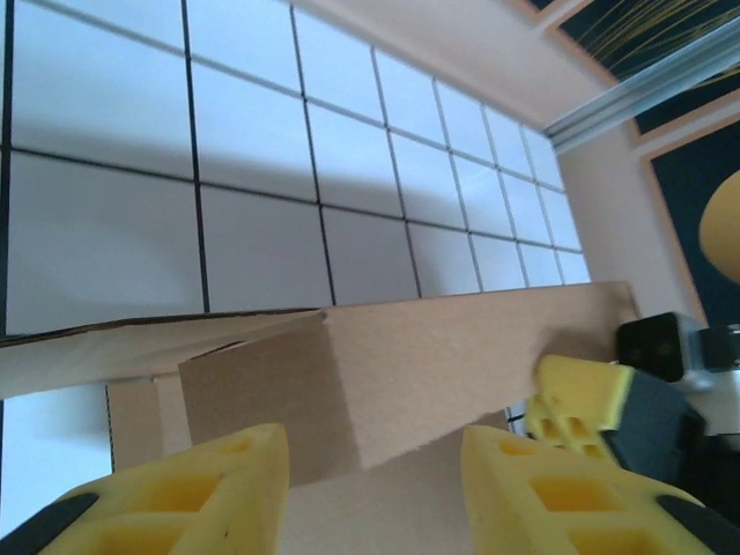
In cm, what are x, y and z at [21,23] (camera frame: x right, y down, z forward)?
(-19.6, -14.5, 25.7)

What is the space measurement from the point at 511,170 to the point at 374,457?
21.91 inches

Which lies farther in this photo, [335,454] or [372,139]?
[372,139]

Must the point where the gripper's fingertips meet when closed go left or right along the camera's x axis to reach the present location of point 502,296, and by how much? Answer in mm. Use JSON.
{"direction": "right", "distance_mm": 59}

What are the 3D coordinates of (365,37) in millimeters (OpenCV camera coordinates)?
(-2, -255, 479)

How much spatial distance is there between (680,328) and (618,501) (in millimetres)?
228

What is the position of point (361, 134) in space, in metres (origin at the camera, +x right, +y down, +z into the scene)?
(-0.006, -0.136, 0.428)

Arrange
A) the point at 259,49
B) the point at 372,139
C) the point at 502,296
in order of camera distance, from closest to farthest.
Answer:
the point at 502,296 < the point at 259,49 < the point at 372,139

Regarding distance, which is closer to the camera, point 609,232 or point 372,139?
point 372,139

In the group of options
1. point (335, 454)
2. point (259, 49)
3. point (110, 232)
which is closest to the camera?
point (335, 454)

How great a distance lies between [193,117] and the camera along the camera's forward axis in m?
0.314

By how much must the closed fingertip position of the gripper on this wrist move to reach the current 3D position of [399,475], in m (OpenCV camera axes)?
(0.022, 0.109, 0.241)

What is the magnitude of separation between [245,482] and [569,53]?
69.8 centimetres

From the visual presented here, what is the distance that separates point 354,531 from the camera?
0.975 feet

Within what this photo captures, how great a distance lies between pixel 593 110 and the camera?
736 mm

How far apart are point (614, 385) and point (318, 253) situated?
8.81 inches

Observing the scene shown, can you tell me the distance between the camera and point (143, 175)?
10.98 inches

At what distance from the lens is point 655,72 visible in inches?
26.30

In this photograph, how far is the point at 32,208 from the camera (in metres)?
0.234

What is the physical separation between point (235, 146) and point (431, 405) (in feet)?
0.829

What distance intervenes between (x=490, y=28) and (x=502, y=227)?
0.236 m

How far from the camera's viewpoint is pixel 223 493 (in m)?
0.065

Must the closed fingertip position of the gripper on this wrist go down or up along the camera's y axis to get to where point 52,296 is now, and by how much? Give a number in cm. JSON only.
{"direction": "up", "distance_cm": 2.6}

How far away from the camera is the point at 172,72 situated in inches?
12.31

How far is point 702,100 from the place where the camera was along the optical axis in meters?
0.652

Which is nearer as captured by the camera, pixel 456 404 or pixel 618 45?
pixel 456 404

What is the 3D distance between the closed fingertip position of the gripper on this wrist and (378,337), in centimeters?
5.7
